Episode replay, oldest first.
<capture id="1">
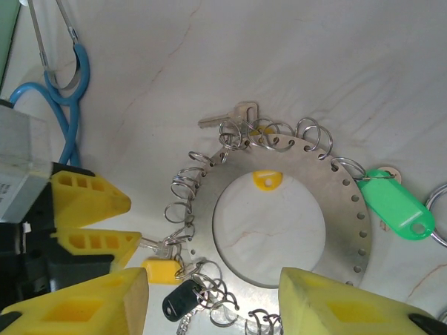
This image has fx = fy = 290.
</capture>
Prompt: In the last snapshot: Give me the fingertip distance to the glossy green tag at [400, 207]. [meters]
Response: Approx. 0.135 m.

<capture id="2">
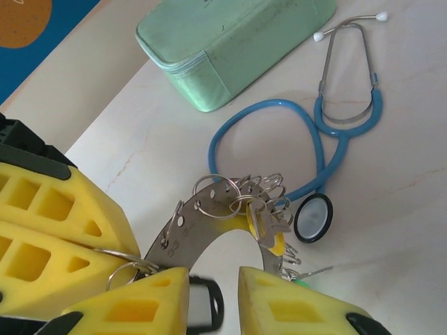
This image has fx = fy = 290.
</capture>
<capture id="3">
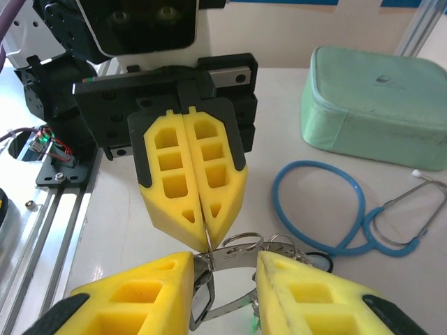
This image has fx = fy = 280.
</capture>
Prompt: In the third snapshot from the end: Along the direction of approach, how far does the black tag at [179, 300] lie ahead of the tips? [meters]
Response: Approx. 0.099 m.

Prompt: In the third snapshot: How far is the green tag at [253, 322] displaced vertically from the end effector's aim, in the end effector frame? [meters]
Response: 0.198 m down.

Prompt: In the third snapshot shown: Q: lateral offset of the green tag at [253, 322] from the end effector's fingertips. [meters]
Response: 0.030 m right.

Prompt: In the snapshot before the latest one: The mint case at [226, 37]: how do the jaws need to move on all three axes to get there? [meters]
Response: 0.016 m right / 0.066 m up / 0.327 m forward.

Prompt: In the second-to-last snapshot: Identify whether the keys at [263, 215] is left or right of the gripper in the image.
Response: Right.

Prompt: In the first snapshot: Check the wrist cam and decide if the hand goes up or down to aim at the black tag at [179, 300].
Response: Down.

